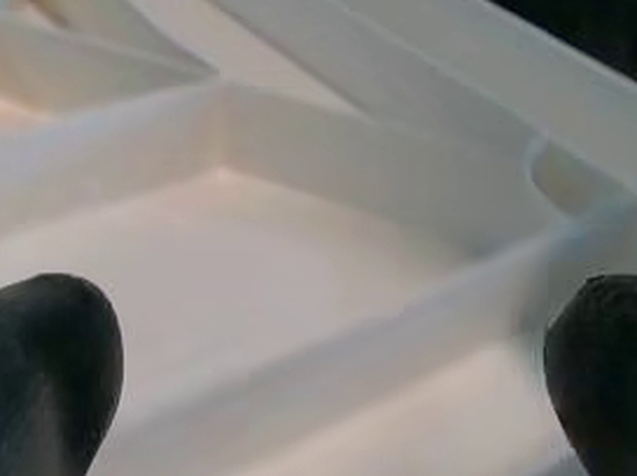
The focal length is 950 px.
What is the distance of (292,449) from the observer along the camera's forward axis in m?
0.187

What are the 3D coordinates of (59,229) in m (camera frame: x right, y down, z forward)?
(-0.066, -0.002, 0.236)

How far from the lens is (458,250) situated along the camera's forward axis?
24.4 cm

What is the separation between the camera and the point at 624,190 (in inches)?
9.75

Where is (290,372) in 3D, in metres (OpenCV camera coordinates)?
(-0.005, 0.026, 0.181)

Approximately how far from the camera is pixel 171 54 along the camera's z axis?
287mm

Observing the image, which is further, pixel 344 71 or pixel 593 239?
pixel 344 71

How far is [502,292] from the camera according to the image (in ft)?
0.695

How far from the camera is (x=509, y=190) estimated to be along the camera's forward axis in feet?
0.803

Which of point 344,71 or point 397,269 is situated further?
point 344,71

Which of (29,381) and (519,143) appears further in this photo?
(519,143)

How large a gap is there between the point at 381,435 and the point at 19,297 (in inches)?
4.56

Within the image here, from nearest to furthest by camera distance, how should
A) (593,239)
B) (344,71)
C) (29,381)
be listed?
(29,381) < (593,239) < (344,71)

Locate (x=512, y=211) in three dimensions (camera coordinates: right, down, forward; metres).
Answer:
(0.050, -0.007, 0.244)

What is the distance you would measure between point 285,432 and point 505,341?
2.34 inches

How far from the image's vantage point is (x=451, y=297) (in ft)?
0.661

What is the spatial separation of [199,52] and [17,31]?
0.063 m

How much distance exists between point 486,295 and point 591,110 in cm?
9.0

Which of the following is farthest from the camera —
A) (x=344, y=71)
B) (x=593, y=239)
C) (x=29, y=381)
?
(x=344, y=71)

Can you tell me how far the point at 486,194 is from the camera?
247 millimetres

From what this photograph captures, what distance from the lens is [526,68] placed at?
290 millimetres

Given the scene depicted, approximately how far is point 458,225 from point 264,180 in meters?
0.056

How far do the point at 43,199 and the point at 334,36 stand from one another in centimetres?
12.0
